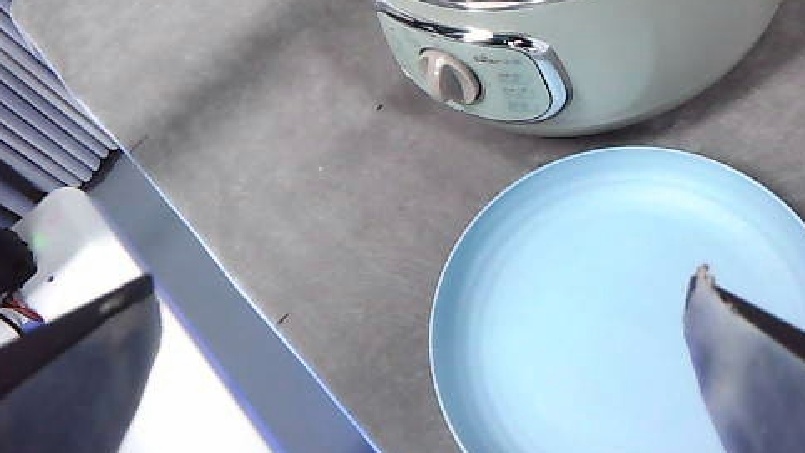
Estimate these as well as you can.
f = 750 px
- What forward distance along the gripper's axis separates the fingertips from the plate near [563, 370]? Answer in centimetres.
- Along the tool axis, the plate near [563, 370] sits beyond the tool tip by 20.6 centimetres.
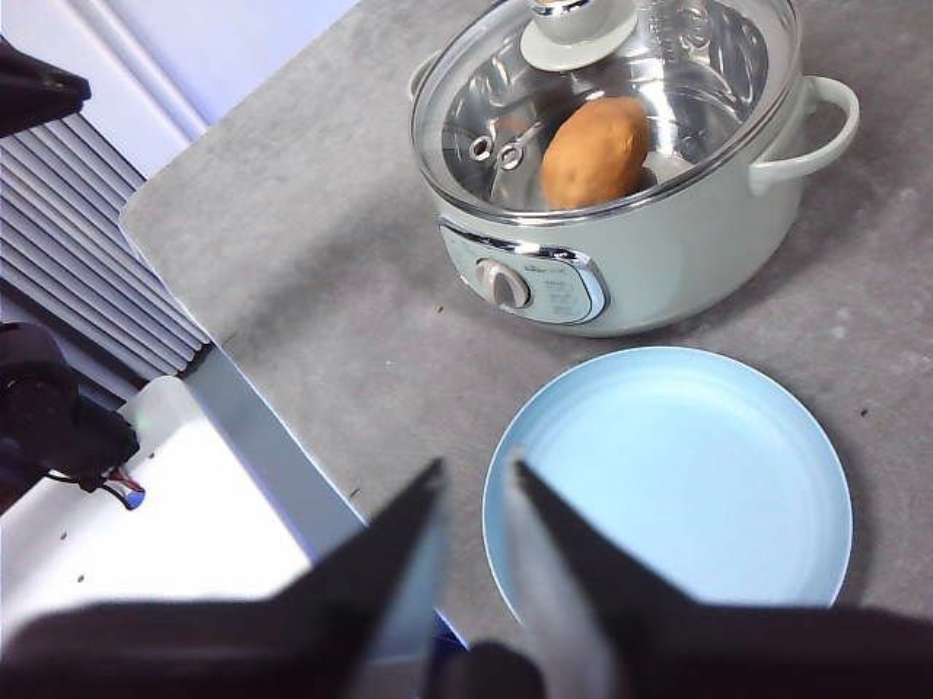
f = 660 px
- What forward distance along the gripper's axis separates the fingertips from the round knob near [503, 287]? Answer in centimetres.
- Along the tool axis, the round knob near [503, 287] sits beyond the tool tip by 27.9 centimetres.
